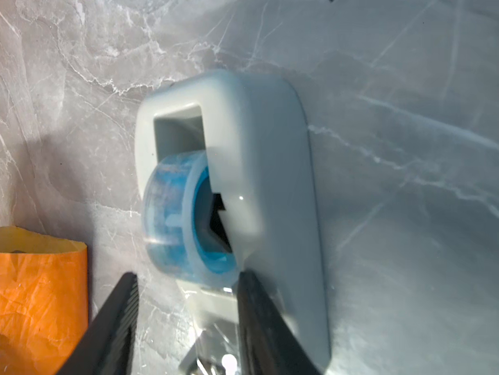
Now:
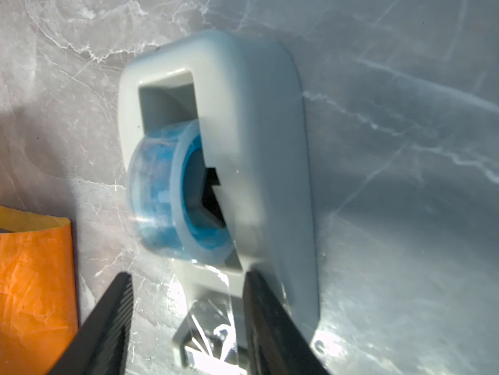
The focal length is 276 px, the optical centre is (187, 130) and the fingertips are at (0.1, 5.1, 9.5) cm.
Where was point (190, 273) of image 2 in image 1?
[199, 299]
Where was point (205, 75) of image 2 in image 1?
[212, 109]
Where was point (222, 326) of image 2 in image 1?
[229, 356]
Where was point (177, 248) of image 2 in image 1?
[186, 270]
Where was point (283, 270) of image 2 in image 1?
[288, 297]
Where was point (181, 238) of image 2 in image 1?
[191, 261]
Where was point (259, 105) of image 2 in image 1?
[262, 136]
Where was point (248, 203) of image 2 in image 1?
[251, 226]
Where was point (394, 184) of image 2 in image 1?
[399, 217]
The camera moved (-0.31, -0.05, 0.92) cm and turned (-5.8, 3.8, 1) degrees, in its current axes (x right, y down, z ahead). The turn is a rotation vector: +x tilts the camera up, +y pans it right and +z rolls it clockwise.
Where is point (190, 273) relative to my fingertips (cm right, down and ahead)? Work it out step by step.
Match in image 1: (199, 299)
Lens distortion: small, but non-square pixels can throw off triangulation
Depth ≈ 11.1 cm
Right of the camera ≈ 0.1 cm
Down from the camera ≈ 5.4 cm
Offset = (right, down, depth) - fingertips = (0.1, 5.4, 11.1) - (0.1, 5.1, 9.5) = (0.0, 0.3, 1.6) cm
If I closed now, would that point be between the fingertips? maybe
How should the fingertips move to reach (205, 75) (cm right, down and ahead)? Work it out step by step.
Match in image 1: (212, 109)
Lens distortion: small
Without the rotation = (212, 109) rotated by (5.8, -3.8, -1) degrees = (193, 80)
Disparity in x = 193 - 205 = -12 px
Pixels from centre = 193 - 187 = 6 px
Depth = (focal length × move right - pixels from centre × move ahead) / disparity = (276 × (-0.31) - 6 × 0.92) / (-12) = (-85.56 - 5.52) / (-12) = -91.08 / (-12) = 7.6 cm
Right of the camera = (x - centre x) × depth / focal length = (205 - 187) × 7.6 / 276 = 0.5 cm
Down from the camera = (y - centre y) × depth / focal length = (75 - 130) × 7.6 / 276 = -1.5 cm
Offset = (right, down, depth) - fingertips = (0.5, -1.5, 7.6) - (0.1, 5.1, 9.5) = (0.4, -6.6, -1.9) cm
If I closed now, would that point be between the fingertips? no
